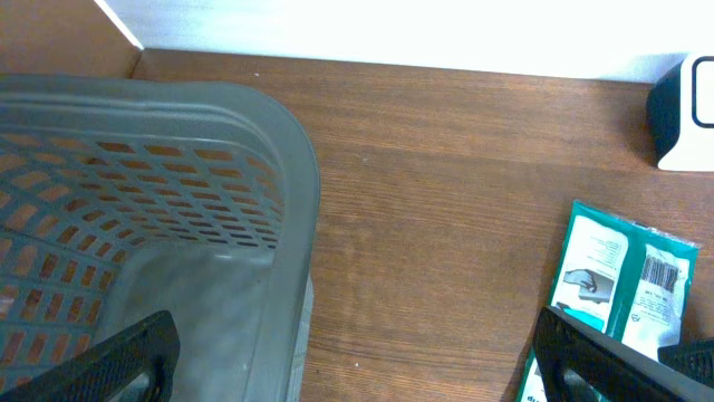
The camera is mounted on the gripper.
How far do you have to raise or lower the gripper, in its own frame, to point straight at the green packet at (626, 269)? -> down by 17.8 cm
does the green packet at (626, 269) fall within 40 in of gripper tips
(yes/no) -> yes
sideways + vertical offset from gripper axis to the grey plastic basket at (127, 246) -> left by 28.0 cm / down by 16.8 cm
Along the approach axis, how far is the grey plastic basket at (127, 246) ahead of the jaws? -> roughly 29.7 cm
